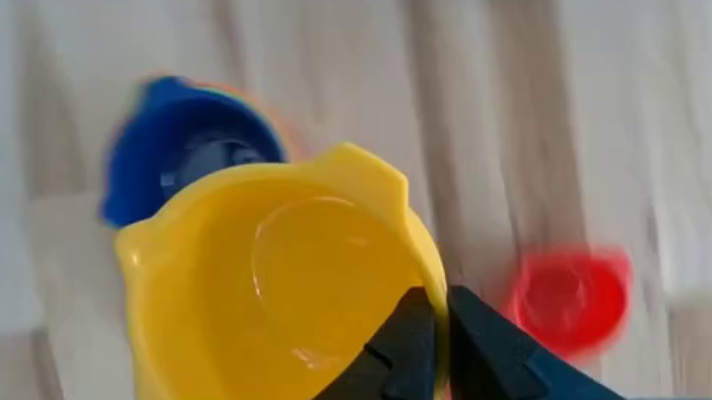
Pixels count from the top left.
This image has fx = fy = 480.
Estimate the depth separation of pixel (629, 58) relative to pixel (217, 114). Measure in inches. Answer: approx. 1.7 inches
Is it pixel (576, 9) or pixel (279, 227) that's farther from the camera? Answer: pixel (576, 9)
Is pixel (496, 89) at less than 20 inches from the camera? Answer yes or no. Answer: yes
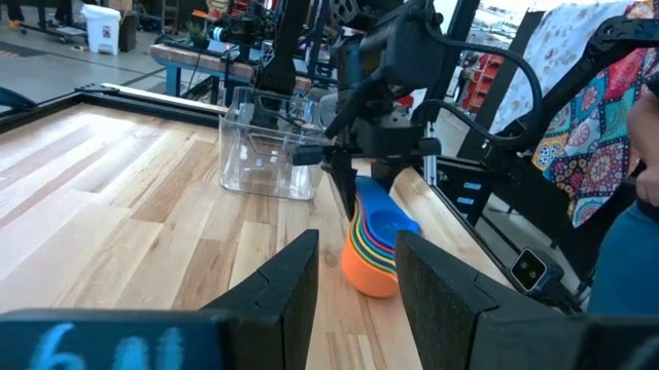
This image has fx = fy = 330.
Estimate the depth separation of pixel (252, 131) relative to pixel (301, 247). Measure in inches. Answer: approx. 14.6 inches
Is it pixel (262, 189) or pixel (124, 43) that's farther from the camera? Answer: pixel (124, 43)
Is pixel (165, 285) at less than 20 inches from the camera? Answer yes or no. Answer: yes
